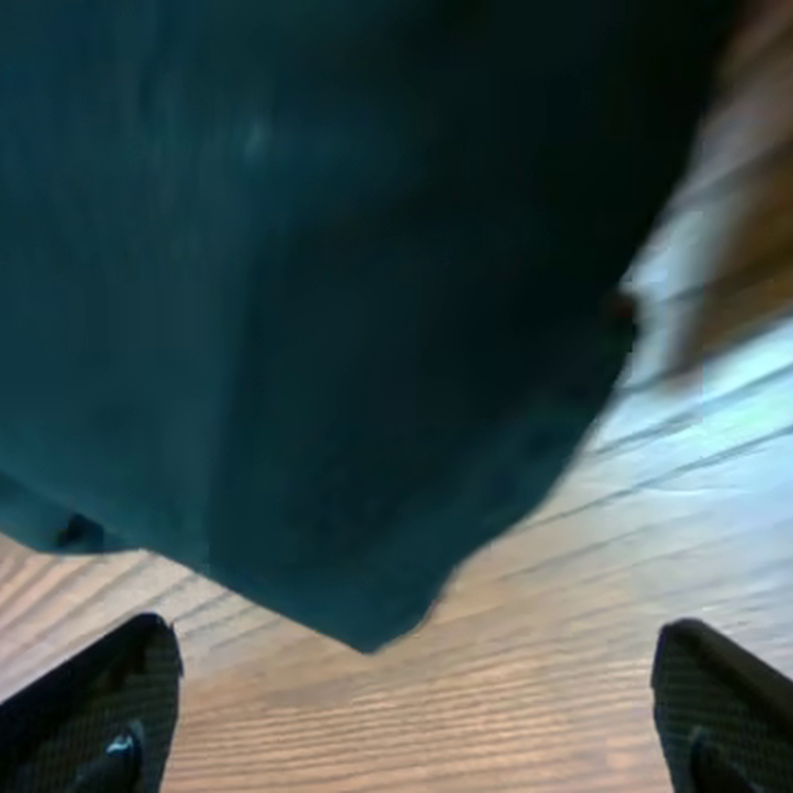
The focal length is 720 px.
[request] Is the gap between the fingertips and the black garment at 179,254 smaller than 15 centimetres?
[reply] Yep
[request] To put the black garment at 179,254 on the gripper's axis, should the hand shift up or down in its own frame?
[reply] Up
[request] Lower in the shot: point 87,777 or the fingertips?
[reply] Point 87,777
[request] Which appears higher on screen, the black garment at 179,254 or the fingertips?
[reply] The black garment at 179,254
